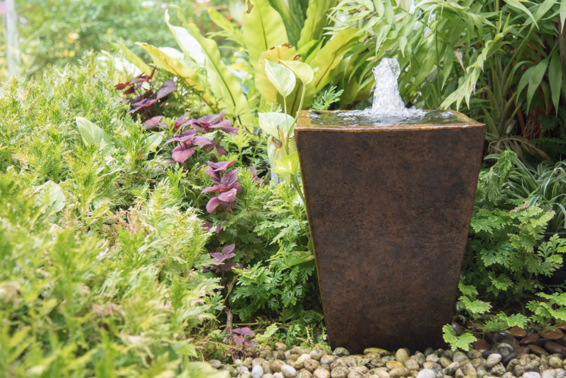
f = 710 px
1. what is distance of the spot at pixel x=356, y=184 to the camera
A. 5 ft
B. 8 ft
A.
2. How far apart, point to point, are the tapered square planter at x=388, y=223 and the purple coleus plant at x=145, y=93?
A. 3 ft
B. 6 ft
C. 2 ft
A.
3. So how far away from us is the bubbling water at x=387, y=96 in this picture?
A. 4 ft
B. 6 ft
B.
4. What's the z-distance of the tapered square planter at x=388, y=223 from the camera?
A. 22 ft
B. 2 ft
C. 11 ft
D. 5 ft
D.
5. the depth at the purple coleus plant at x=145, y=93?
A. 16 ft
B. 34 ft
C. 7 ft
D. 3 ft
C.
